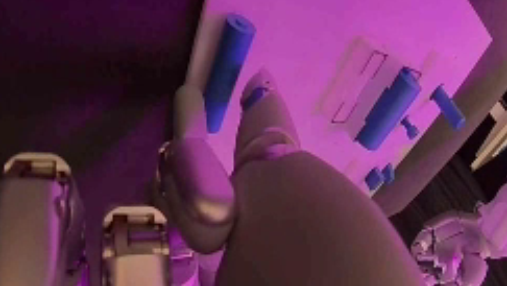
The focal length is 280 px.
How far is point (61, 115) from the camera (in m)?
0.113
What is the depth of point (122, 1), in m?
0.095
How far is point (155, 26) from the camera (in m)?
0.109
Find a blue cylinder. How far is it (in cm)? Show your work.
Pixel: (397, 99)
Edges: (363, 146), (413, 76)
Apparent span = sqrt((413 - 363)^2 + (146 - 76)^2) = 86 px
Real span: about 6.0 cm
Distance = focal length * real span / apparent span = 280 * 6.0 / 86 = 19.5 cm
